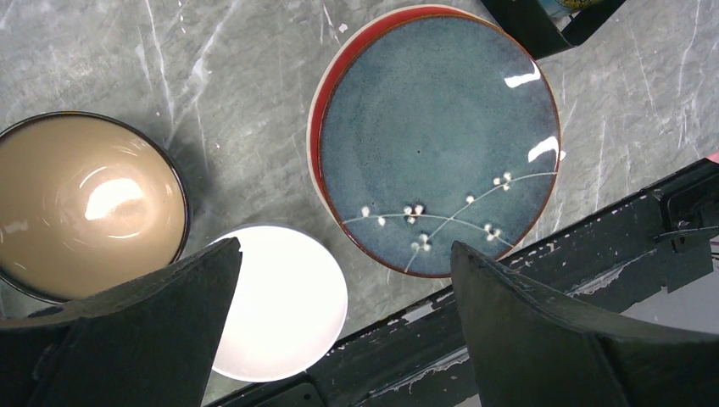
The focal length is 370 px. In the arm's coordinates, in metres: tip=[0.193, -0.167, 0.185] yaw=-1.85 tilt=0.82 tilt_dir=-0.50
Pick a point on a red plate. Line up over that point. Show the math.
Red plate: pixel (326, 85)
Spot straight below the gripper: (306, 207)
Error right in the picture ≈ 0.012 m
Error up in the picture ≈ 0.096 m
Picture right, in the arm's axes = (cos(yaw), sin(yaw)) = (cos(-1.85), sin(-1.85)) = (-0.276, -0.961)
Picture up, in the arm's axes = (-sin(yaw), cos(yaw)) = (0.961, -0.276)
Move = error right × picture right + error up × picture up = 0.012 × (-0.276, -0.961) + 0.096 × (0.961, -0.276) = (0.089, -0.038) m
Goal = tip + move = (0.193, -0.167) + (0.089, -0.038) = (0.282, -0.205) m
Distance to move = √(0.089² + (-0.038)²) = 0.097 m
Lined up to begin with (within 0.02 m)? 0.097 ≥ 0.02, so no
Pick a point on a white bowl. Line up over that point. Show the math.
White bowl: pixel (284, 305)
Spot straight below the gripper: (306, 207)
Error right in the picture ≈ -0.022 m
Error up in the picture ≈ -0.069 m
Picture right, in the arm's axes = (cos(yaw), sin(yaw)) = (cos(-1.85), sin(-1.85)) = (-0.276, -0.961)
Picture up, in the arm's axes = (-sin(yaw), cos(yaw)) = (0.961, -0.276)
Move = error right × picture right + error up × picture up = -0.022 × (-0.276, -0.961) + (-0.069) × (0.961, -0.276) = (-0.060, 0.040) m
Goal = tip + move = (0.193, -0.167) + (-0.060, 0.040) = (0.133, -0.127) m
Distance to move = √((-0.060)² + 0.040²) = 0.072 m
Lined up to begin with (within 0.02 m)? 0.072 ≥ 0.02, so no
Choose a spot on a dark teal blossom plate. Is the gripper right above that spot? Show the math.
Dark teal blossom plate: pixel (437, 136)
Spot straight below the gripper: (306, 207)
Error right in the picture ≈ 0.109 m
Error up in the picture ≈ 0.062 m
Picture right, in the arm's axes = (cos(yaw), sin(yaw)) = (cos(-1.85), sin(-1.85)) = (-0.276, -0.961)
Picture up, in the arm's axes = (-sin(yaw), cos(yaw)) = (0.961, -0.276)
Move = error right × picture right + error up × picture up = 0.109 × (-0.276, -0.961) + 0.062 × (0.961, -0.276) = (0.029, -0.122) m
Goal = tip + move = (0.193, -0.167) + (0.029, -0.122) = (0.222, -0.289) m
Distance to move = √(0.029² + (-0.122)²) = 0.125 m
Lined up (within 0.02 m)? 0.125 ≥ 0.02, so no
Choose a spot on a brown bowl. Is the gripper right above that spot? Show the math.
Brown bowl: pixel (80, 203)
Spot straight below the gripper: (306, 207)
Error right in the picture ≈ -0.167 m
Error up in the picture ≈ 0.006 m
Picture right, in the arm's axes = (cos(yaw), sin(yaw)) = (cos(-1.85), sin(-1.85)) = (-0.276, -0.961)
Picture up, in the arm's axes = (-sin(yaw), cos(yaw)) = (0.961, -0.276)
Move = error right × picture right + error up × picture up = -0.167 × (-0.276, -0.961) + 0.006 × (0.961, -0.276) = (0.052, 0.159) m
Goal = tip + move = (0.193, -0.167) + (0.052, 0.159) = (0.245, -0.008) m
Distance to move = √(0.052² + 0.159²) = 0.167 m
Lined up (within 0.02 m)? 0.167 ≥ 0.02, so no
